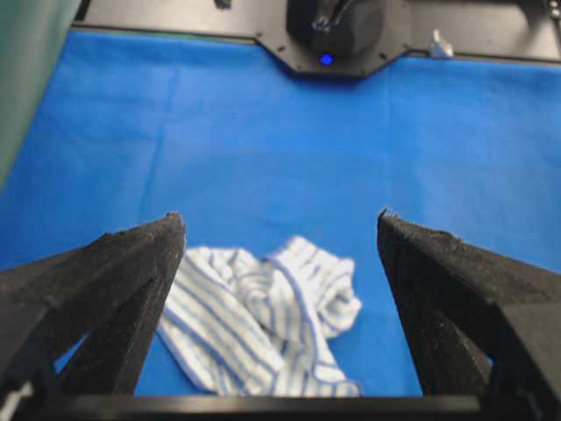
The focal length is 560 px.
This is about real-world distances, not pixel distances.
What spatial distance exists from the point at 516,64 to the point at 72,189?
61.0 centimetres

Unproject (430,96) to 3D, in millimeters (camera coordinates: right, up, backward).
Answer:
(213, 146, -741)

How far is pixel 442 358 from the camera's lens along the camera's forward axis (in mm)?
126

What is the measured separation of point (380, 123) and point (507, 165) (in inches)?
6.35

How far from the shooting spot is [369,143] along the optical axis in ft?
2.26

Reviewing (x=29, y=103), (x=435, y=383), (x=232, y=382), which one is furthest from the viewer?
(x=29, y=103)

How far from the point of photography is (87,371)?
12.6cm

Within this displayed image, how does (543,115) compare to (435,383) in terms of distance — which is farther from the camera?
(543,115)

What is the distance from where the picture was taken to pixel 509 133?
0.70 meters

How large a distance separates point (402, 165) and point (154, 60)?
14.45 inches

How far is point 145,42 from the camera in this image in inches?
30.73

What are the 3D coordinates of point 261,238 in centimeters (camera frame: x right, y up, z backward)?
(-1.0, -3.5, -60.4)

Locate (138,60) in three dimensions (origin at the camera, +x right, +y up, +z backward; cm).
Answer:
(-18.2, 20.1, -77.0)

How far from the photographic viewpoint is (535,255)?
59.6 centimetres

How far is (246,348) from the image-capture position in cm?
51.5

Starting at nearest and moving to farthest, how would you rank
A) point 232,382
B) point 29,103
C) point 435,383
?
point 435,383 < point 232,382 < point 29,103

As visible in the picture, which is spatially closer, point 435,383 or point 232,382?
point 435,383

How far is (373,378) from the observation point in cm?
51.3

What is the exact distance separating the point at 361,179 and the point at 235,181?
0.15 m

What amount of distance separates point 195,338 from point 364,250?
0.657ft

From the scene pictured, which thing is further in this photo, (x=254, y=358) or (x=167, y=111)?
(x=167, y=111)

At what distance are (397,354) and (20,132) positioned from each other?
1.646ft

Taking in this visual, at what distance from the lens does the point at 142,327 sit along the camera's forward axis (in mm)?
136
